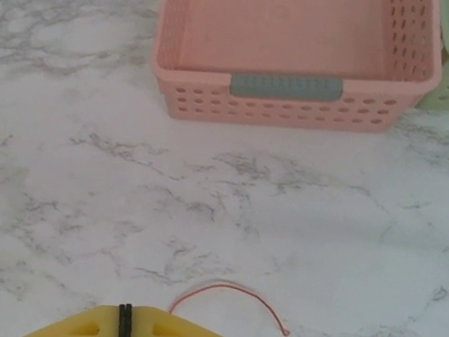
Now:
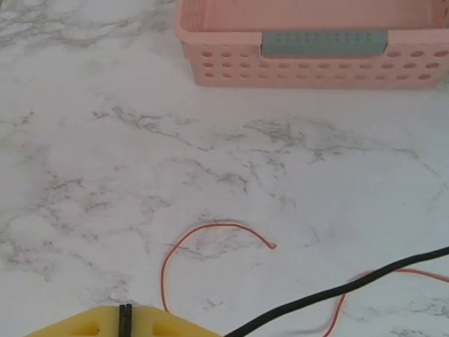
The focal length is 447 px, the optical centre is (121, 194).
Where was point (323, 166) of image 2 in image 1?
[285, 199]
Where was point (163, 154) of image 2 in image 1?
[137, 182]
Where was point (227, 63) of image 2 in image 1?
[199, 99]
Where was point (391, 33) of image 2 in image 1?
[346, 82]
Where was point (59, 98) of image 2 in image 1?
[39, 123]
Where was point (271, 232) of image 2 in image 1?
[235, 259]
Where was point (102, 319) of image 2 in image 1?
on the gripper
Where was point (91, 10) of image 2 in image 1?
[73, 41]
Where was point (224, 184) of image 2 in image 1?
[193, 212]
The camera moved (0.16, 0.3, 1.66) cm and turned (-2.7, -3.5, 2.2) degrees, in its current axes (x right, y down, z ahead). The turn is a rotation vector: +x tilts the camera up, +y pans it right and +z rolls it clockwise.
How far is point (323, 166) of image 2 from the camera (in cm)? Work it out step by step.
Same point in image 1: (285, 199)
Lens distortion: small
With the camera's turn undone = (285, 199) rotated by (2.7, 3.5, -2.2) degrees = (317, 171)
Shift in x = 317 - 323 = -6 px, too small to triangulate
Depth by eye ≈ 35.5 cm
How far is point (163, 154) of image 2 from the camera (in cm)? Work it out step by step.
Same point in image 1: (137, 182)
Lens distortion: small
With the camera's turn undone = (137, 182) rotated by (2.7, 3.5, -2.2) degrees = (164, 160)
Shift in y = 160 - 154 = 6 px, too small to triangulate
Depth by eye ≈ 39.2 cm
